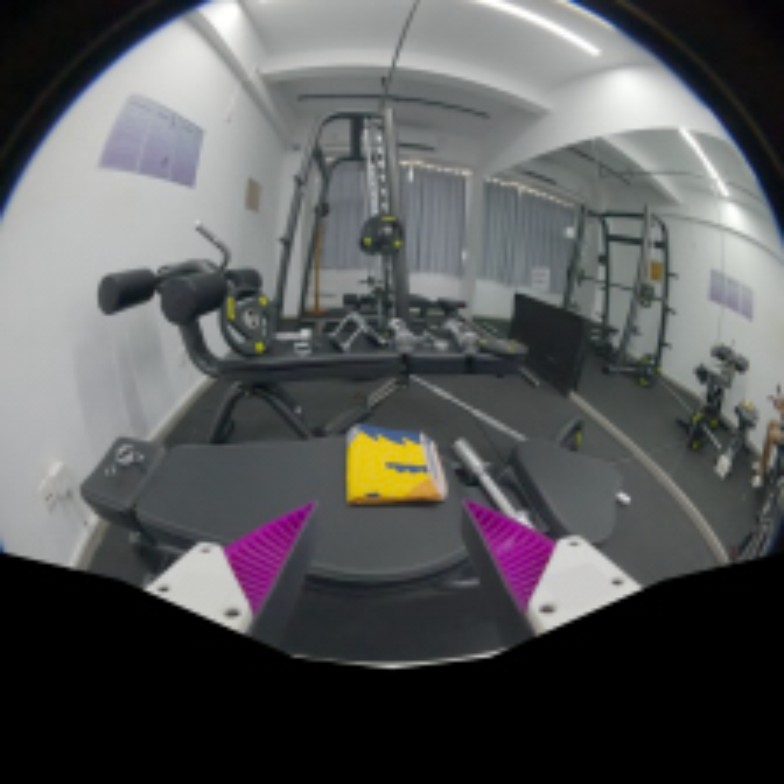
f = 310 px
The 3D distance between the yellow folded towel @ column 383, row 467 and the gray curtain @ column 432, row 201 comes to 4.857 m.
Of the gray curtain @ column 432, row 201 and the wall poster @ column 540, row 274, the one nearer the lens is the wall poster.
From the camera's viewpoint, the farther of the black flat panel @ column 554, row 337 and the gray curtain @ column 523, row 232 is the gray curtain.
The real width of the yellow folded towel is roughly 0.184 m.
